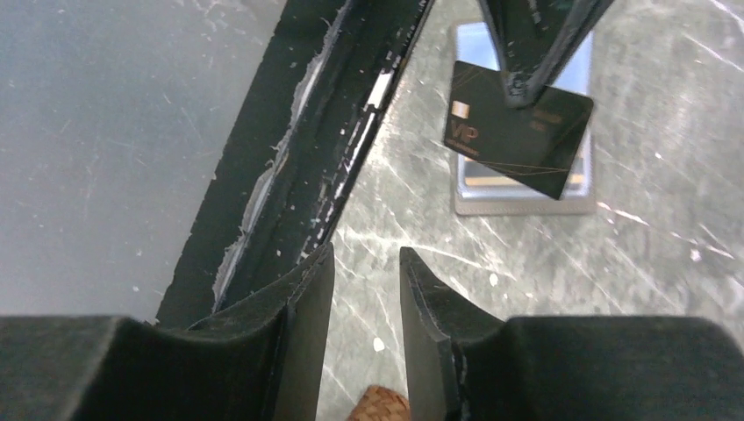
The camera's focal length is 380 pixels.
Straight-line distance, gripper fingertips to the black card at (523, 140)? I need it in inches.
4.4
